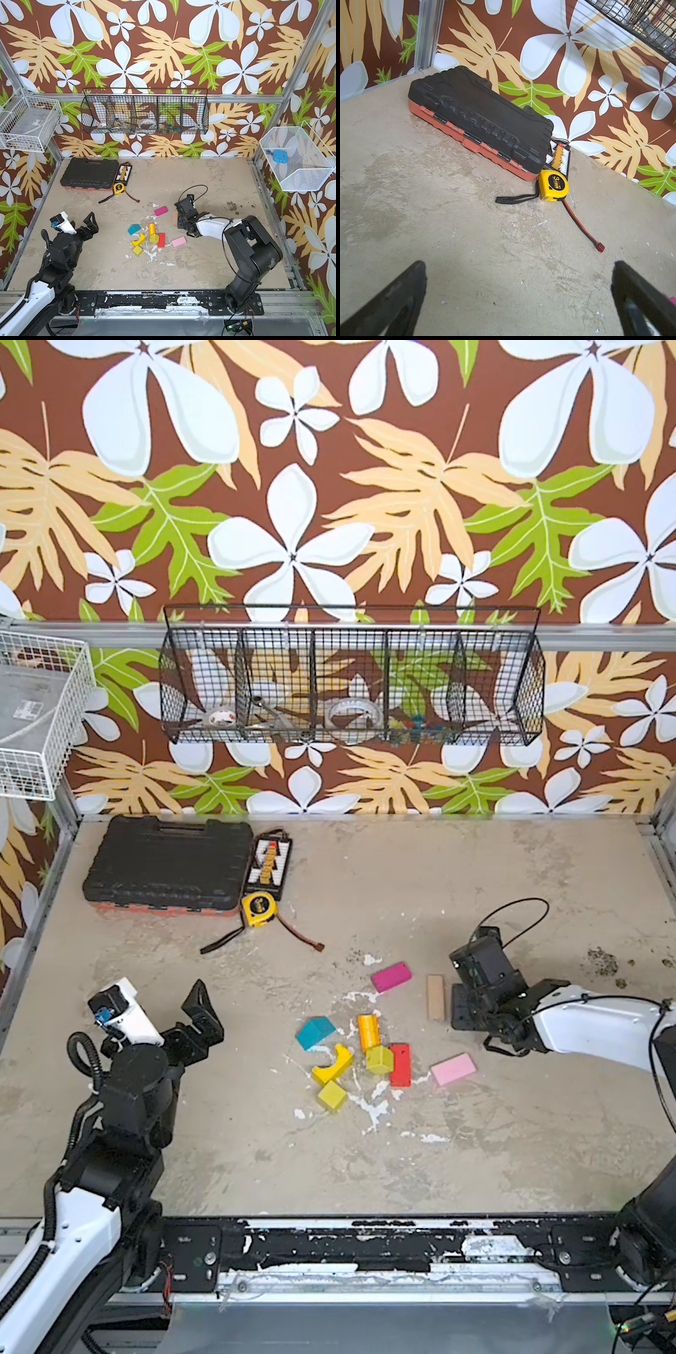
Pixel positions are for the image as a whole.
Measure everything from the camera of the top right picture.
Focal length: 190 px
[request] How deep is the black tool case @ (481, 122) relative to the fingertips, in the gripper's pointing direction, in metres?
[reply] Around 0.261 metres to go.
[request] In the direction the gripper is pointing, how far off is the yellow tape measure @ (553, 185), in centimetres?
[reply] Approximately 23.7 centimetres.
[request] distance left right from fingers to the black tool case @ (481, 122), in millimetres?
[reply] 61 millimetres left, approximately.
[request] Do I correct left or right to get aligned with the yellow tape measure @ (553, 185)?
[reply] right
